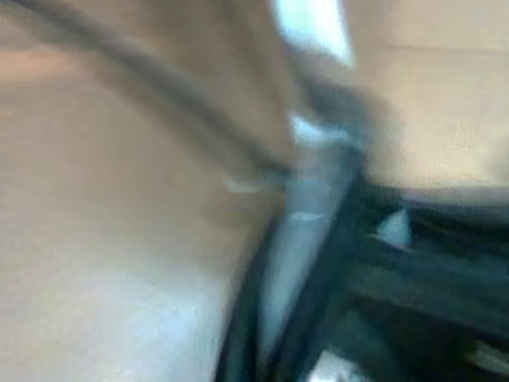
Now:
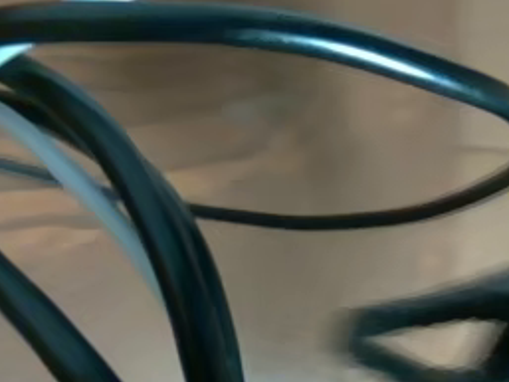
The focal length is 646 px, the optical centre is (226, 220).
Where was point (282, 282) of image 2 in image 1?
[196, 173]
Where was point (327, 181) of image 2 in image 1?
[248, 67]
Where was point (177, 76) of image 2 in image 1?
out of view
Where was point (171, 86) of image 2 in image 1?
out of view
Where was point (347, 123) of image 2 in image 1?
[271, 5]
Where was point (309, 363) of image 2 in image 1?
[226, 260]
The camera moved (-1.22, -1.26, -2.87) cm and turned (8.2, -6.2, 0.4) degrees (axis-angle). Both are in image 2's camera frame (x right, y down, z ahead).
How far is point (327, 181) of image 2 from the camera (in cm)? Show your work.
Same point in image 1: (248, 67)
Lens distortion: small
Corrected for the turn = (248, 67) rotated by (-8.2, 6.2, -0.4) degrees = (317, 161)
Disparity in y = 161 − 181 = -20 px
Pixels from centre = 161 − 220 = -59 px
Depth = (focal length × move down − pixels from centre × move ahead) ÷ disparity = (646 × (-1.26) − (-59) × (-2.87)) ÷ (-20) = (-813.96 − 169.33) ÷ (-20) = -983.29 ÷ (-20) = 49.2 cm
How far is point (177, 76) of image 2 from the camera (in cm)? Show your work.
Same point in image 1: out of view, so can't triangulate
Estimated depth ≈ 32.8 cm
